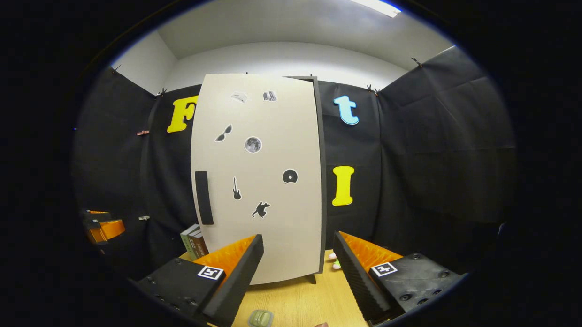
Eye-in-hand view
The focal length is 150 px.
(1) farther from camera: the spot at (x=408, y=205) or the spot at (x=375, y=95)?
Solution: The spot at (x=375, y=95).
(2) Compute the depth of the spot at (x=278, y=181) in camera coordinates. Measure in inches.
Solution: About 15.7 inches.
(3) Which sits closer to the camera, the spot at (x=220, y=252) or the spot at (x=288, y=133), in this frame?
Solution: The spot at (x=220, y=252).
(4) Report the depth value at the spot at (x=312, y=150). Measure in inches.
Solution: About 17.3 inches.
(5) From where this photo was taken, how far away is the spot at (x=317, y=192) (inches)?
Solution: About 17.2 inches.
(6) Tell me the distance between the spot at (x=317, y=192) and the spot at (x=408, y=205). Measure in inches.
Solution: About 31.5 inches.
